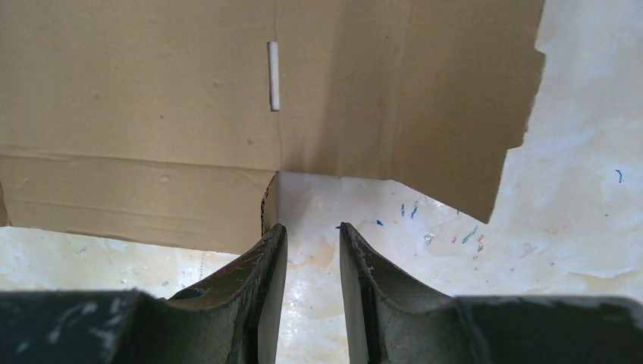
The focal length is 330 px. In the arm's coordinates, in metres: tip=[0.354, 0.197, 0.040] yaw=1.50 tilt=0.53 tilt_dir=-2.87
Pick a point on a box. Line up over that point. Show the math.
Box: at (148, 144)
Spot straight below the gripper: (322, 208)
Gap right in the picture ≈ -0.093 m
Gap up in the picture ≈ 0.029 m
Picture right, in the arm's axes = (cos(yaw), sin(yaw)) = (cos(1.50), sin(1.50)) = (0.071, 0.997)
Picture up, in the arm's axes = (-sin(yaw), cos(yaw)) = (-0.997, 0.071)
Move = gap right · picture right + gap up · picture up = -0.093 · (0.071, 0.997) + 0.029 · (-0.997, 0.071) = (-0.036, -0.091) m
Target = tip + move = (0.354, 0.197) + (-0.036, -0.091) = (0.318, 0.106) m
Distance to move = √((-0.036)² + (-0.091)²) = 0.098 m
Already lined up (within 0.02 m)? 0.098 ≥ 0.02, so no
